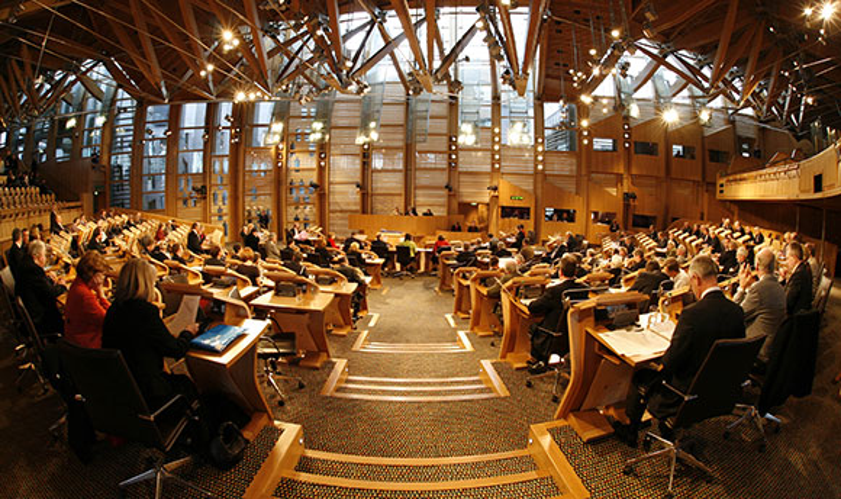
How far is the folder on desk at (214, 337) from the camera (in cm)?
258.4
